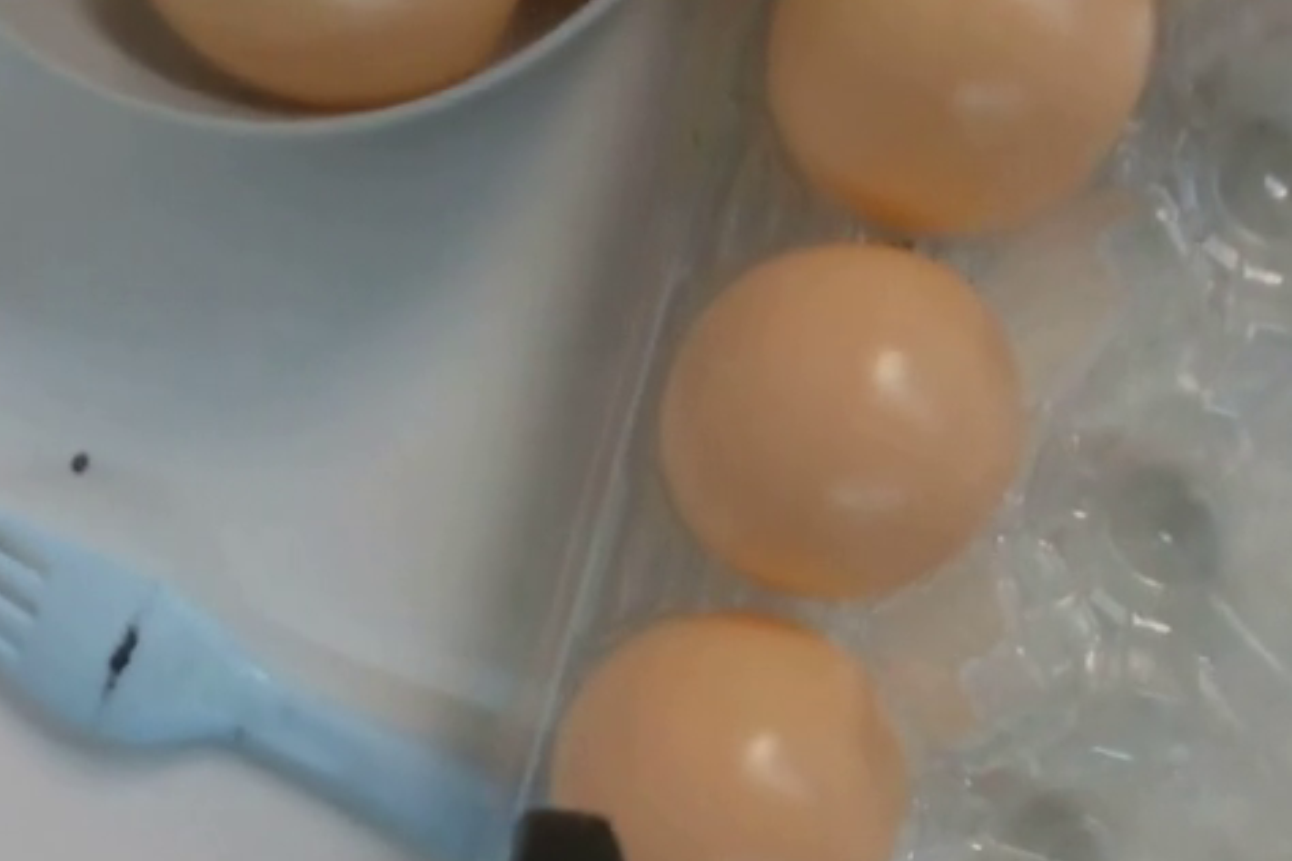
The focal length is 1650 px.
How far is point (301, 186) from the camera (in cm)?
25.2
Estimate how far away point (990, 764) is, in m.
0.239
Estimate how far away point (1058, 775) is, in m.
0.238
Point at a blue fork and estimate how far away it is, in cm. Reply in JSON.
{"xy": [88, 638], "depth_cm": 25.4}
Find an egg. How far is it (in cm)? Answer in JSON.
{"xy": [960, 58], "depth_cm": 18.3}
